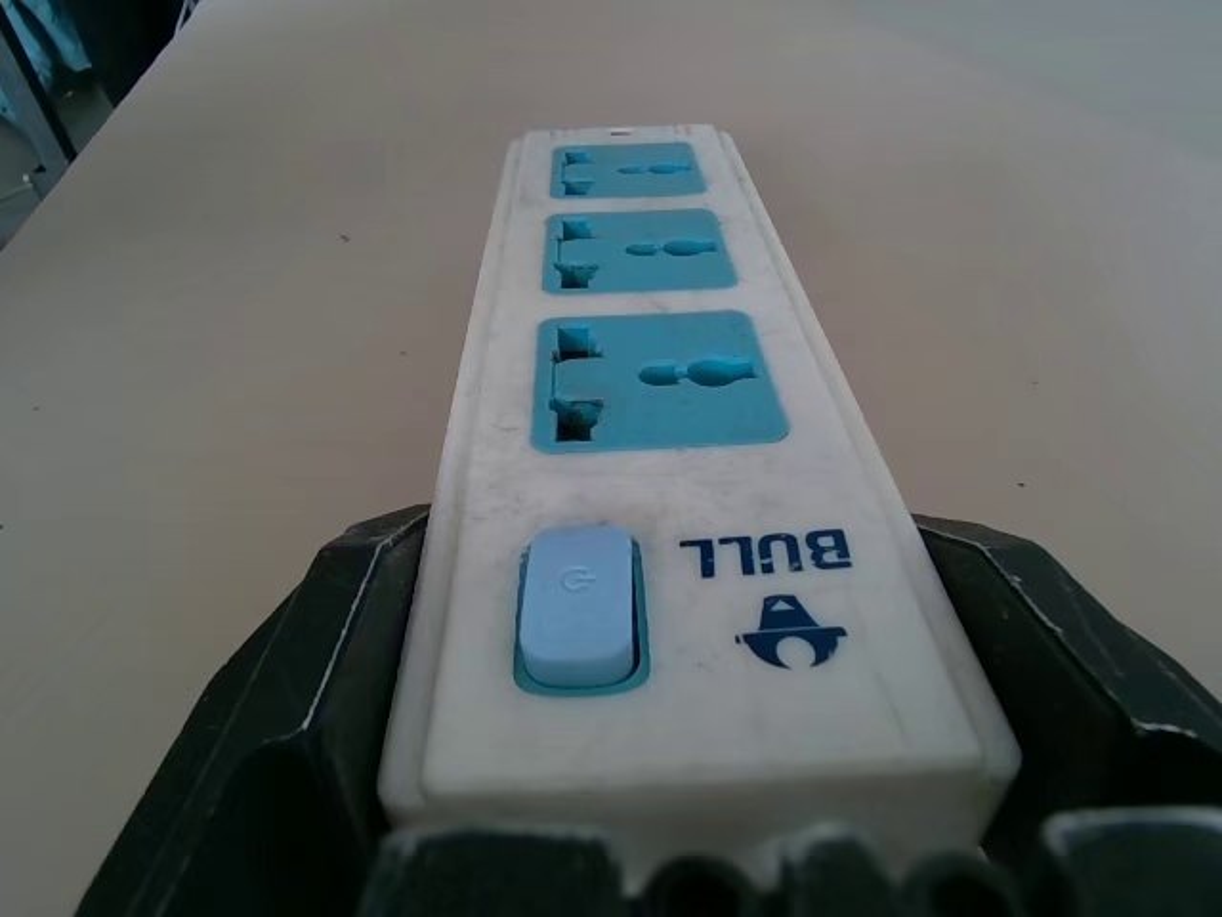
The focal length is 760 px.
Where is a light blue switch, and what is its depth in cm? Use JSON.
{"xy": [575, 625], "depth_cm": 7.1}
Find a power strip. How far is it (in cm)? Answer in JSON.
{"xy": [690, 644], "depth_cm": 7.3}
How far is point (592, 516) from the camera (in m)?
0.09
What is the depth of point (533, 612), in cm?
7.2
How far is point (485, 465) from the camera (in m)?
0.09
